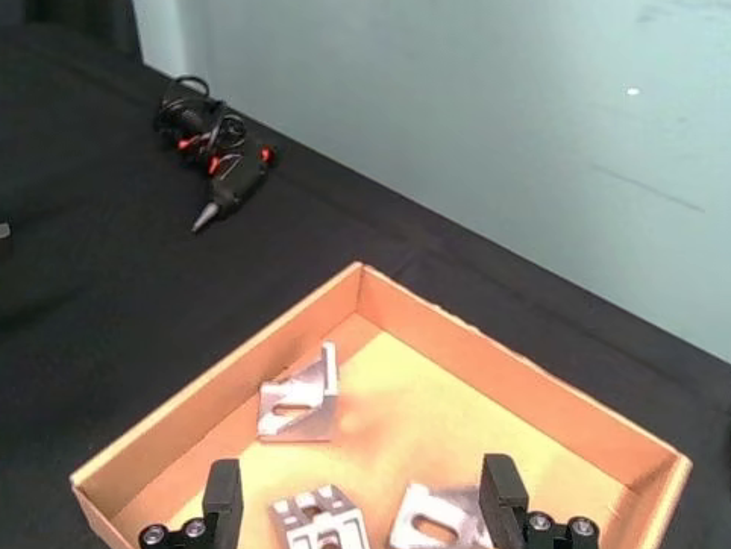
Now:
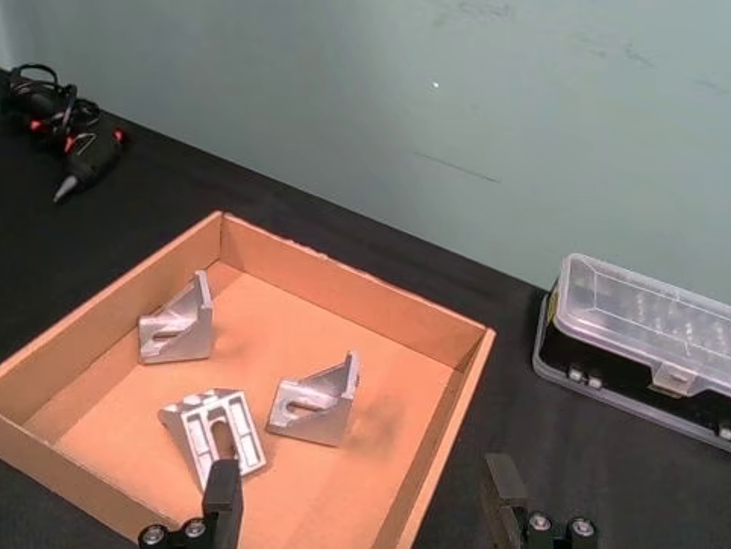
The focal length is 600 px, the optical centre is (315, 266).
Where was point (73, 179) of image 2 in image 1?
[214, 207]
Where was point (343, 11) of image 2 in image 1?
[526, 3]
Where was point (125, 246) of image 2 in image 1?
[257, 287]
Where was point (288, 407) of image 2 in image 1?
[414, 520]
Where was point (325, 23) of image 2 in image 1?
[503, 17]
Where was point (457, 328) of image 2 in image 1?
[637, 443]
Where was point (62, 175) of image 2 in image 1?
[204, 201]
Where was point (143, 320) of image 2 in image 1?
[265, 387]
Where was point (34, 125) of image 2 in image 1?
[182, 144]
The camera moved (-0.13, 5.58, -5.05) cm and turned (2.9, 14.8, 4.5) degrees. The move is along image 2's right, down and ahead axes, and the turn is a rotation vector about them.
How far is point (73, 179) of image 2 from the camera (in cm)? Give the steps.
In image 1: (214, 207)
Lens distortion: small
Without the rotation = (214, 207) rotated by (-2.9, -14.8, -4.5) degrees = (41, 249)
Parallax in y = 249 - 179 = 70 px
Pixels from centre = 249 - 266 = -17 px
Depth = (focal length * move down - pixels from centre * move ahead) / parallax = (600 * 5.58 - (-17) * (-5.05)) / 70 = (3348 - 85.85) / 70 = 3262.15 / 70 = 46.6 cm
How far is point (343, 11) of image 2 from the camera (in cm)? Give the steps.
In image 1: (526, 3)
Lens distortion: small
Without the rotation = (526, 3) rotated by (-2.9, -14.8, -4.5) degrees = (342, 42)
Parallax in y = 42 - 11 = 31 px
Pixels from centre = 42 - 266 = -224 px
Depth = (focal length * move down - pixels from centre * move ahead) / parallax = (600 * 5.58 - (-224) * (-5.05)) / 31 = (3348 - 1131.2) / 31 = 2216.8 / 31 = 71.5 cm
